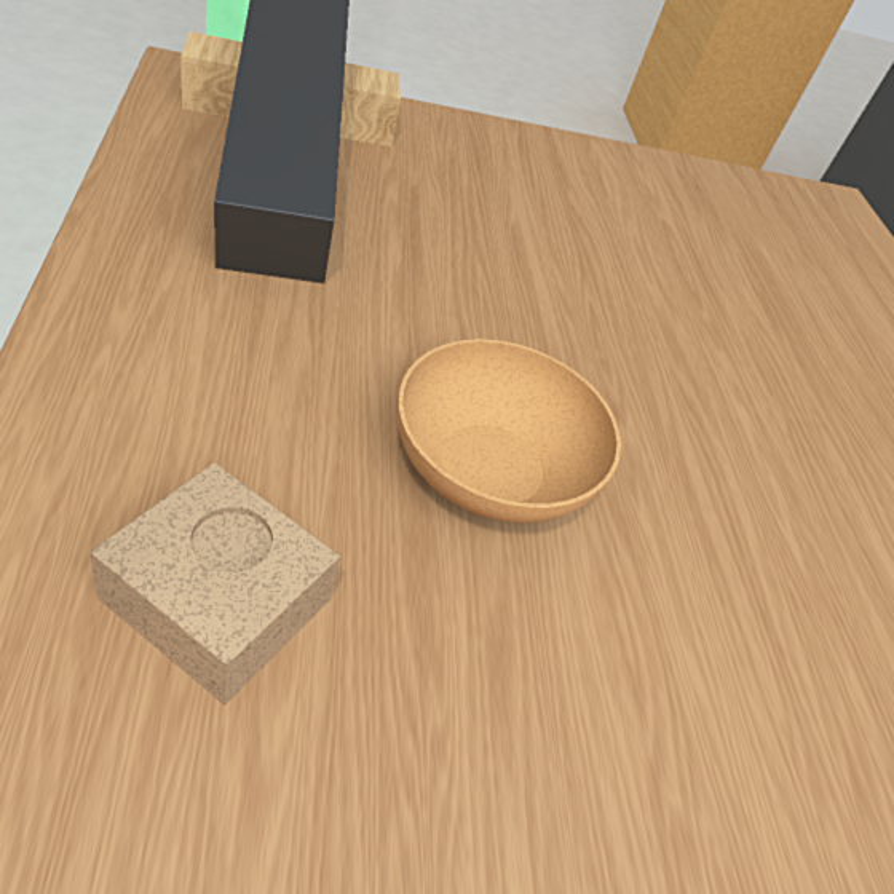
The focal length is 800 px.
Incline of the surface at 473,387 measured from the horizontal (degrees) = 45
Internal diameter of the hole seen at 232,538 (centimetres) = 2.8
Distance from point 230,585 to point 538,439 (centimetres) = 17.0
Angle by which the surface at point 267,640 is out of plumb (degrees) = 0
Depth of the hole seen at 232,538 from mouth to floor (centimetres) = 0.4
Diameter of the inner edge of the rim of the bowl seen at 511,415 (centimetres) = 9.5
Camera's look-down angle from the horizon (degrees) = 46
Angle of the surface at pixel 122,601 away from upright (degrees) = 0
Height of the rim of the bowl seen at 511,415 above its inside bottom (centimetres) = 3.1
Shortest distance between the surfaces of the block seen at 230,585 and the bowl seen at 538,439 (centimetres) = 5.4
